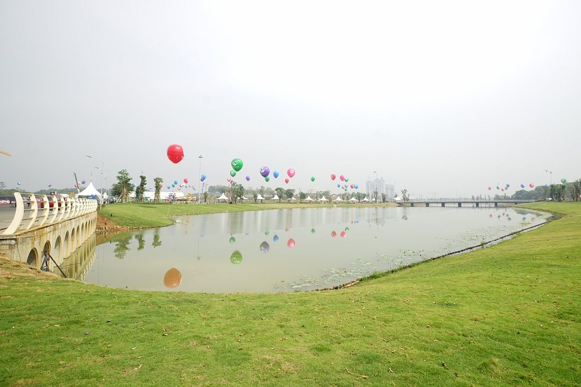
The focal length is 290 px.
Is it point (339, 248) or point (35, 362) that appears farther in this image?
point (339, 248)

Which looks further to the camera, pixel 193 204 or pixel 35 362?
pixel 193 204

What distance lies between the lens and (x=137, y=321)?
675 centimetres

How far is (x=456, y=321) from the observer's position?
6.63m

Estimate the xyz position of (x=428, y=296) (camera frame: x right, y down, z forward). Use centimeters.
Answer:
(420, 313, 887)

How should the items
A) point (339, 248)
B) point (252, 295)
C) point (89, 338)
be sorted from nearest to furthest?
point (89, 338) < point (252, 295) < point (339, 248)

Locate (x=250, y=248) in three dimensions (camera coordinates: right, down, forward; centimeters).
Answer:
(-333, 453, 2406)

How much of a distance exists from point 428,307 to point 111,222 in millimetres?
37875

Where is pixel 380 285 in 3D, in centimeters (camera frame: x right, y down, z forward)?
(357, 365, 1162)

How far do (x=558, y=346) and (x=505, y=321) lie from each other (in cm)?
125

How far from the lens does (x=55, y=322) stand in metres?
6.19

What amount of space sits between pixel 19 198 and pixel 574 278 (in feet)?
59.8

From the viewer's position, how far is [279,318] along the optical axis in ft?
24.0

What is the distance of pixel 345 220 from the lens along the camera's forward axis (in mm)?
53625

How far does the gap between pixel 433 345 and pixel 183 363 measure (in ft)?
15.1

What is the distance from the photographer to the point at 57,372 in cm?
450

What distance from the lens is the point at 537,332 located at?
586 cm

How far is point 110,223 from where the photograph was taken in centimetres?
3541

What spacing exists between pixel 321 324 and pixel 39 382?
511 cm

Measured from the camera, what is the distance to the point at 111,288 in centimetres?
1026

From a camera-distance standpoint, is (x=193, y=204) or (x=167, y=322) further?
(x=193, y=204)

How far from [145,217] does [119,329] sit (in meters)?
38.6

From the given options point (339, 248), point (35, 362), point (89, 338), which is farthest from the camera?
point (339, 248)
